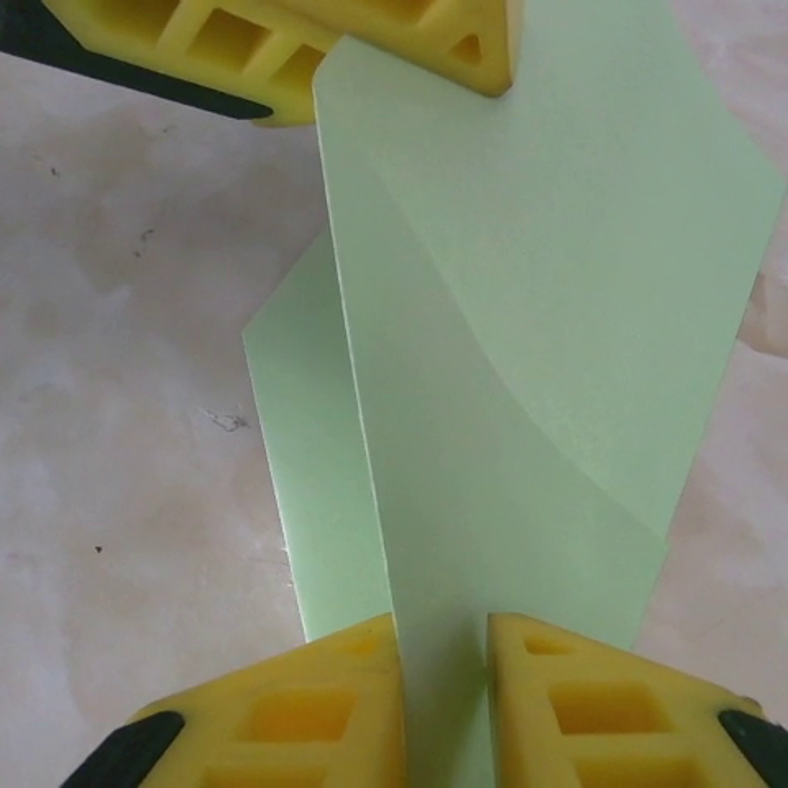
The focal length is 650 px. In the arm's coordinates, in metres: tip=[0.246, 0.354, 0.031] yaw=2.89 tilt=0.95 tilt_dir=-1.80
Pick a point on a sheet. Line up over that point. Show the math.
Sheet: pixel (549, 296)
Going straight down, the gripper lands at: (454, 645)
Gap right in the image ~ 0.017 m
Gap up in the image ~ 0.056 m
Image right, in the arm's axes = (cos(yaw), sin(yaw)) = (cos(2.89), sin(2.89)) = (-0.969, 0.249)
Image up, in the arm's axes = (-sin(yaw), cos(yaw)) = (-0.249, -0.969)
Move = gap right * image right + gap up * image up = 0.017 * (-0.969, 0.249) + 0.056 * (-0.249, -0.969) = (-0.030, -0.050) m
New position = tip + move = (0.246, 0.354) + (-0.030, -0.050) = (0.216, 0.304) m
Length of the move = sqrt((-0.030)**2 + (-0.050)**2) = 0.058 m
Lined up already (within 0.02 m)? 0.058 >= 0.02, so no
